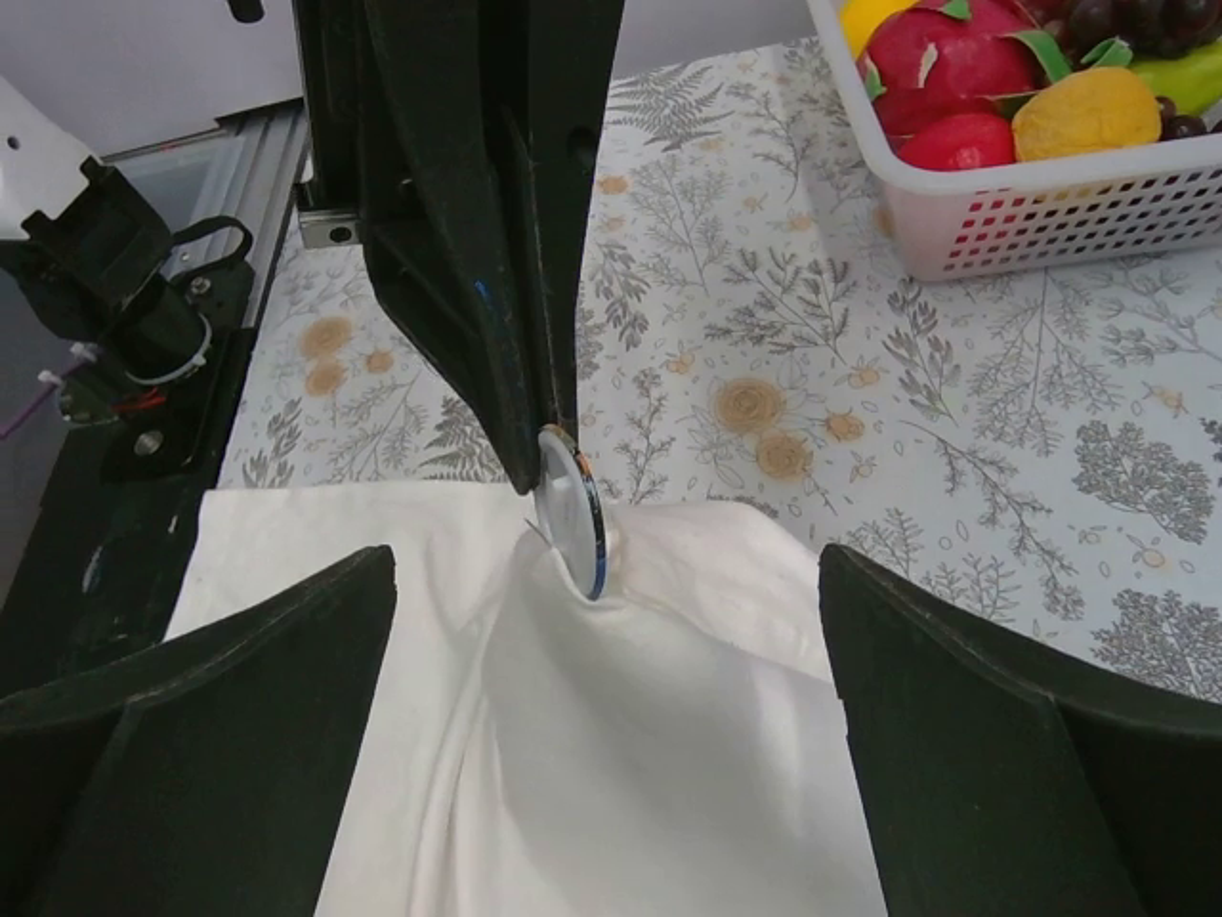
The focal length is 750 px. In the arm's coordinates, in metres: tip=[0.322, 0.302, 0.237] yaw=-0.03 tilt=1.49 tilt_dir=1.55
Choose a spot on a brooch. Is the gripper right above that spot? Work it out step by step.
Brooch: at (569, 518)
Spot straight below the gripper: (689, 796)
Error right in the image ≈ -0.011 m
Error up in the image ≈ 0.019 m
Image right, in the arm's axes = (cos(yaw), sin(yaw)) = (cos(-0.03), sin(-0.03)) = (1.000, -0.030)
Image up, in the arm's axes = (-sin(yaw), cos(yaw)) = (0.030, 1.000)
Move = error right * image right + error up * image up = -0.011 * (1.000, -0.030) + 0.019 * (0.030, 1.000) = (-0.010, 0.019) m
New position = tip + move = (0.322, 0.302) + (-0.010, 0.019) = (0.312, 0.321) m
Length of the move = sqrt((-0.010)^2 + 0.019^2) = 0.021 m
Lined up (within 0.02 m)? 0.021 >= 0.02, so no
